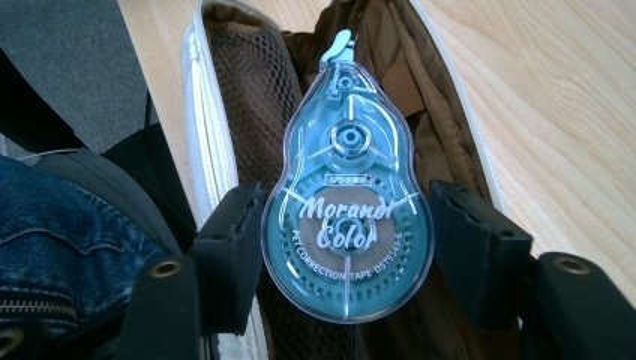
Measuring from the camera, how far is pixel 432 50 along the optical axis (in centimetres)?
11.9

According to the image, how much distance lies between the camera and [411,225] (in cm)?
8.4

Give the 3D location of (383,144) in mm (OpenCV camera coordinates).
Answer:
(17, -9, 86)

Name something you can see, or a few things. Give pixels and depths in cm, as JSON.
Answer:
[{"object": "teal correction tape", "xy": [345, 218], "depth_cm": 8.0}, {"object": "open brown pouch", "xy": [257, 98], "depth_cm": 15.5}]

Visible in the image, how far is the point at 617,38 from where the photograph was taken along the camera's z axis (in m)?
0.246

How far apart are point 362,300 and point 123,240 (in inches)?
9.27

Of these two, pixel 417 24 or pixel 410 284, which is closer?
pixel 410 284

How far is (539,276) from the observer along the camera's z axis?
0.064 metres

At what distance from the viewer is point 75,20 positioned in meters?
1.058

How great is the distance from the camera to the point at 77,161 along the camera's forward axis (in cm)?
32.0

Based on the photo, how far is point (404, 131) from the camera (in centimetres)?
8.8

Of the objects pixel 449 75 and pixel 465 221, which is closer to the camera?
pixel 465 221

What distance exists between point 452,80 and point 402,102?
0.093 ft

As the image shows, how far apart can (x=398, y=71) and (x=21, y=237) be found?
0.719 ft

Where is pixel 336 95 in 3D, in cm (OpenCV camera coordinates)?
(0.5, -2.2, 8.7)

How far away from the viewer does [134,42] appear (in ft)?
0.832

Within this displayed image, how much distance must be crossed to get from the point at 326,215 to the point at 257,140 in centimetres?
8.3

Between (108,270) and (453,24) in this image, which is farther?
(453,24)
